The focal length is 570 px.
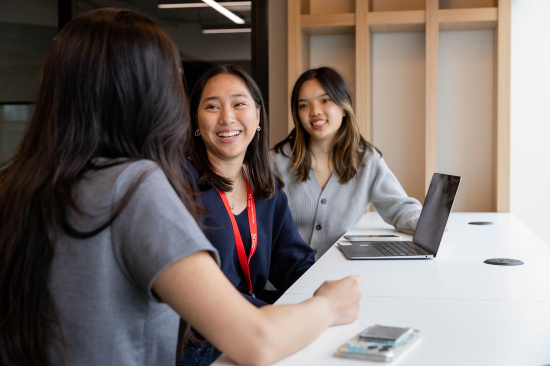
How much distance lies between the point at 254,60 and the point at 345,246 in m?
2.41

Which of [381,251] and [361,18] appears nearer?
[381,251]

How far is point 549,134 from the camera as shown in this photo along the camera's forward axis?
12.5 ft

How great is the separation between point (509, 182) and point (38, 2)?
3.93 m

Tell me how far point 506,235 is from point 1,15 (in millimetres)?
4520

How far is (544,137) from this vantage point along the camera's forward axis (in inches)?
150

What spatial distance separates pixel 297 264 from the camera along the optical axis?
6.75ft

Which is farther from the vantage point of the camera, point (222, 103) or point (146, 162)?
point (222, 103)

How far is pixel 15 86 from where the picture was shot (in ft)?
16.2

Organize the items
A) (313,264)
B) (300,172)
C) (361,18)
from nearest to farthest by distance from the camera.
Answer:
1. (313,264)
2. (300,172)
3. (361,18)

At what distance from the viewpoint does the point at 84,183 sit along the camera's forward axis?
0.92 metres

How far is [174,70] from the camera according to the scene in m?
1.03

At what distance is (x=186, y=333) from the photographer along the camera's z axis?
1.18 meters

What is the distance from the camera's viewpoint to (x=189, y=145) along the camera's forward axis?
80.7 inches

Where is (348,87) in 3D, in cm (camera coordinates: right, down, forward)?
(38, -50, 298)

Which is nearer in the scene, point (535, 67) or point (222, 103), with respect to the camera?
point (222, 103)

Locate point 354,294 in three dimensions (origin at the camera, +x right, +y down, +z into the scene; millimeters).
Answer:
(166, 233, 1206)

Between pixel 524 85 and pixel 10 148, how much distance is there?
13.7 ft

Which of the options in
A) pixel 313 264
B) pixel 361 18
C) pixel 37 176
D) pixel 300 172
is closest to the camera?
pixel 37 176

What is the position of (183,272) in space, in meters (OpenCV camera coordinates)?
(-0.14, 0.14, 0.87)

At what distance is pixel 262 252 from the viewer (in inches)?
77.1

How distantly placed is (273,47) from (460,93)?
1.35 m

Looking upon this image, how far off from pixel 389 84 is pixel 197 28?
5.52 ft
